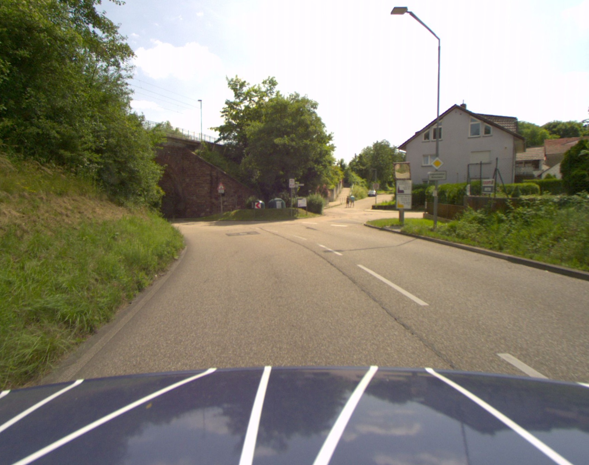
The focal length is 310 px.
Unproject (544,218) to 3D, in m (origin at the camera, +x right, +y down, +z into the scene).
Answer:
(6.77, -0.43, 9.21)

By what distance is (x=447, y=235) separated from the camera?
39.2 feet

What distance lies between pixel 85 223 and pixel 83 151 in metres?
2.92

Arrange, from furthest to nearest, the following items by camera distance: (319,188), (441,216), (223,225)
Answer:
(319,188) → (223,225) → (441,216)

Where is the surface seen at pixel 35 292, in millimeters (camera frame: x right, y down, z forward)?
(-3307, 759, 3779)

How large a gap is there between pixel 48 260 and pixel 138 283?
1.52 metres

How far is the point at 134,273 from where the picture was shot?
6106 mm

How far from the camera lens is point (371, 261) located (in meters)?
8.51

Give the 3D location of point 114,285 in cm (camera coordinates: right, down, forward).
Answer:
(-310, 89, 518)

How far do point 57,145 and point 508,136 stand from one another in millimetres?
37655

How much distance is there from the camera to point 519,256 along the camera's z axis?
8036mm

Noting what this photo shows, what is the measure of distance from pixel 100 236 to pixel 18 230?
195cm

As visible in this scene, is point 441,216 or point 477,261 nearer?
point 477,261

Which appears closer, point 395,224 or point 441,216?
point 395,224

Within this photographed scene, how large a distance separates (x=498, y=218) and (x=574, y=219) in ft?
7.11

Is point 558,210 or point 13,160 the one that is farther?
point 558,210

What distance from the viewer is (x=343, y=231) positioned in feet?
52.8

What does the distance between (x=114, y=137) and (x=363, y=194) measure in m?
57.7

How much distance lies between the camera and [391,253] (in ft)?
31.6

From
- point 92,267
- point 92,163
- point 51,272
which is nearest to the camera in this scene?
point 51,272

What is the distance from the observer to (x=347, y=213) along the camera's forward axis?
30.4m

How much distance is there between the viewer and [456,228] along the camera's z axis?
39.7ft

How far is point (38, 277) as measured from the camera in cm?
411
